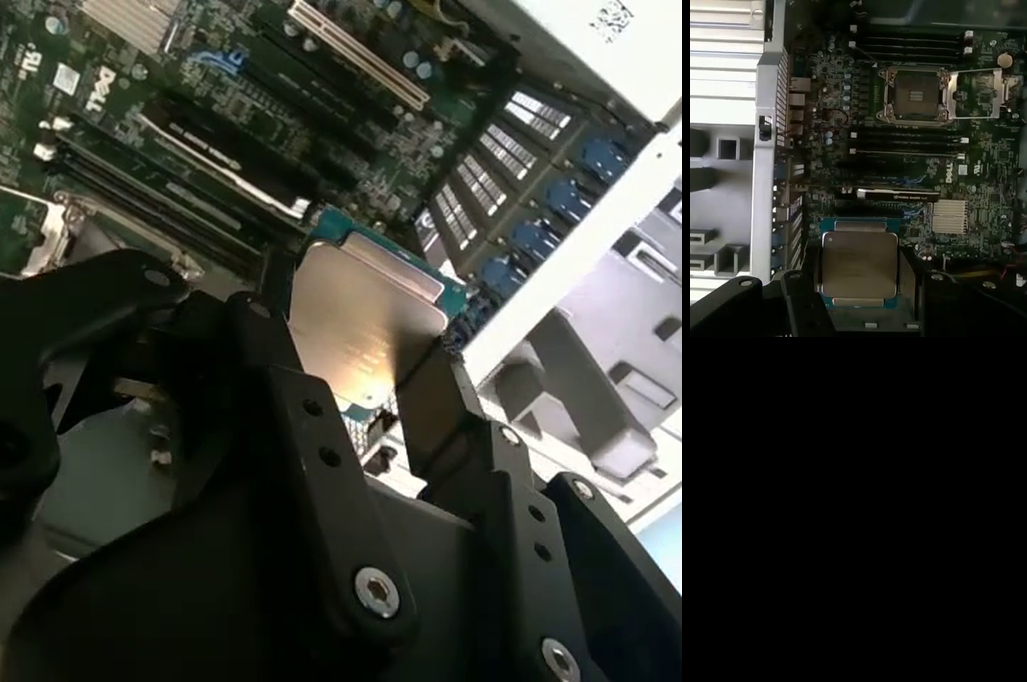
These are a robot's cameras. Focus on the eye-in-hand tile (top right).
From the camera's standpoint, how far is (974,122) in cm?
38.3

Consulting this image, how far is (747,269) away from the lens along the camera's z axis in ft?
1.21

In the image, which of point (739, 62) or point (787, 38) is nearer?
point (787, 38)

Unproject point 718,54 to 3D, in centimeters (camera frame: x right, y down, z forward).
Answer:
(-19.7, -16.1, 37.6)

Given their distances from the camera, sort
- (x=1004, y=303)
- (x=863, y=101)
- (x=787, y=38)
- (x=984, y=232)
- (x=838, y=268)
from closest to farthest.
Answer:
(x=1004, y=303) < (x=838, y=268) < (x=787, y=38) < (x=863, y=101) < (x=984, y=232)

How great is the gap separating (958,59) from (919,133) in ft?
0.36

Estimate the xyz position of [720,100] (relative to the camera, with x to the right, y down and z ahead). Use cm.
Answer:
(-19.5, -9.7, 37.8)

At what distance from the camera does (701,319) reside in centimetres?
7.6

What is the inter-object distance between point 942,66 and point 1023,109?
0.13m

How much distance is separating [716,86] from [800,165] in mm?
181

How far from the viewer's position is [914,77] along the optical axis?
373mm

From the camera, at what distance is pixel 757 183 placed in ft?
0.71

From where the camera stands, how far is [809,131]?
0.36 m

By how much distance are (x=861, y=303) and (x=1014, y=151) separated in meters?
0.33

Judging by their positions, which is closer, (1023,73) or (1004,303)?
(1004,303)

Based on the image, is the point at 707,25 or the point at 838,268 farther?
the point at 707,25

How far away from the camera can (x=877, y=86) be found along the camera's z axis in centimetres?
37.1

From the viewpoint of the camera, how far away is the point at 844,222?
160 mm

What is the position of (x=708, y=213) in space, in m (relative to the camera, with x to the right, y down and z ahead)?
(-0.212, 0.064, 0.374)

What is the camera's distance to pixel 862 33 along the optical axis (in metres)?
0.36

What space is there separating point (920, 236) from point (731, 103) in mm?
321

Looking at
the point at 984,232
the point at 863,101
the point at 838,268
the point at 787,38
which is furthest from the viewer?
the point at 984,232

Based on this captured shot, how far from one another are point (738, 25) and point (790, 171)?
0.840 ft
